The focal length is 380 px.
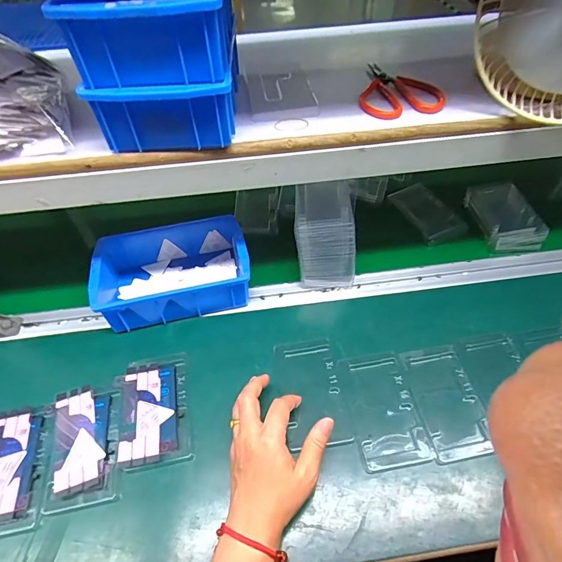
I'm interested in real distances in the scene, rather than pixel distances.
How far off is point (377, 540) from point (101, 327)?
0.417m

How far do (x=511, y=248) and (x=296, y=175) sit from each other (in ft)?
1.252

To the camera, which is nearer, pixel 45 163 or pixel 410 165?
pixel 45 163

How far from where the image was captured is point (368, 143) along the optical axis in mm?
401

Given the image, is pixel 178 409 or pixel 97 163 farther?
pixel 178 409

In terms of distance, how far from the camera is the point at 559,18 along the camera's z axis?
13.51 inches

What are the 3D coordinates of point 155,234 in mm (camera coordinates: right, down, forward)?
(-185, -68, 559)

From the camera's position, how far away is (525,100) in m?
0.424

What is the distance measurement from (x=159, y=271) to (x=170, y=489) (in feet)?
0.980

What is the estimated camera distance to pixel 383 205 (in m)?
0.661

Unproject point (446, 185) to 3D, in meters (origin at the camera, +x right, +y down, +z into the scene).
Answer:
(0.283, -0.163, 0.650)

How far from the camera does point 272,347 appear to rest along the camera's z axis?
0.487 meters

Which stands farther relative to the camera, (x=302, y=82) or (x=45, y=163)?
(x=302, y=82)

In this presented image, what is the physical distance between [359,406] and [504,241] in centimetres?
35.5

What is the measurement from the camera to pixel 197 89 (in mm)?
329

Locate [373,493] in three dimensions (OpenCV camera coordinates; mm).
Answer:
(95, 217, 388)

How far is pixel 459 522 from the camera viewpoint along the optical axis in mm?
368

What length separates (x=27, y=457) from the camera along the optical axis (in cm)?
41.3

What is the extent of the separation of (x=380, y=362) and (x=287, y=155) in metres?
0.268

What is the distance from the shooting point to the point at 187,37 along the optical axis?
29.8 cm

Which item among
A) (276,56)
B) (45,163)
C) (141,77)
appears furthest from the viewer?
(276,56)

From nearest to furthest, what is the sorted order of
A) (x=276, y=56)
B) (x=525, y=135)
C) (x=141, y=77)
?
(x=141, y=77), (x=525, y=135), (x=276, y=56)

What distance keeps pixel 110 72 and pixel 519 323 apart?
0.537m
